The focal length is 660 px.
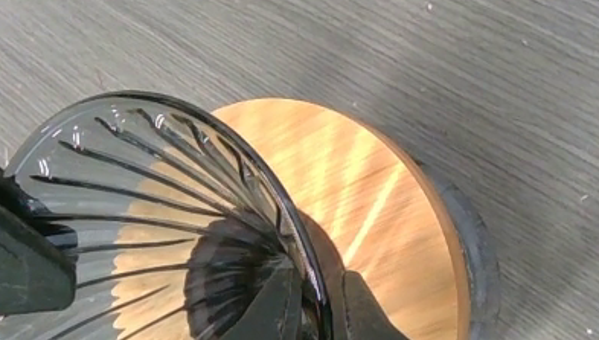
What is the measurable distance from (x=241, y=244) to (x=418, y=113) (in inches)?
4.74

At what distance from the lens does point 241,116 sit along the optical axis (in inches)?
7.80

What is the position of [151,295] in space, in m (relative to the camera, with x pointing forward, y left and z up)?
(0.210, 0.047, -0.040)

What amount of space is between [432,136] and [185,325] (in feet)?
0.437

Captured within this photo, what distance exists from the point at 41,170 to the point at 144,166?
0.096ft

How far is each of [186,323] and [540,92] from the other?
161 millimetres

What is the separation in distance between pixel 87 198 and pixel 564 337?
0.182m

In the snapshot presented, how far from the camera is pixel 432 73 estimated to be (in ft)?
0.923

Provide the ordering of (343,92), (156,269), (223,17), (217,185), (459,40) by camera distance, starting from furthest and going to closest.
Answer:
(223,17), (343,92), (459,40), (156,269), (217,185)

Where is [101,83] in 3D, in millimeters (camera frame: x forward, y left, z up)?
(381, 112, 49)

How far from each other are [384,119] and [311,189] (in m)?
0.115

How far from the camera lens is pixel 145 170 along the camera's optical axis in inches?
7.68

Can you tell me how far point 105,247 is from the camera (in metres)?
0.205

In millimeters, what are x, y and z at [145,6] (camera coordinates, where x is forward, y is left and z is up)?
(366, 83, 88)

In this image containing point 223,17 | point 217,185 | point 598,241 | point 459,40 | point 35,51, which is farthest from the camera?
point 35,51

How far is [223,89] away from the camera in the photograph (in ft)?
1.106

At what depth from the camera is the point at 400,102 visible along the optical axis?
0.288 meters

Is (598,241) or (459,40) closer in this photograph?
(598,241)

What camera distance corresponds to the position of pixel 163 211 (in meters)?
0.202

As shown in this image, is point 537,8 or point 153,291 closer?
point 153,291

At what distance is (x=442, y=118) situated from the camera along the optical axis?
0.911ft

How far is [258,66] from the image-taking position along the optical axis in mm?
327

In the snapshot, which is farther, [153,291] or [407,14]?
[407,14]
